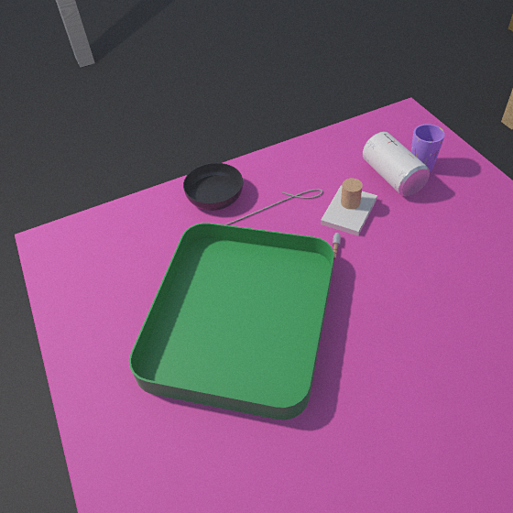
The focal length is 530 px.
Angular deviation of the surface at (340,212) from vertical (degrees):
89°
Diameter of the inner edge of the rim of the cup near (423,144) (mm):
49 millimeters
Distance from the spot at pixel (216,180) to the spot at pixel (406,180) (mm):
349 millimeters
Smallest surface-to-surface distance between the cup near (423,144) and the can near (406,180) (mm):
9 millimeters
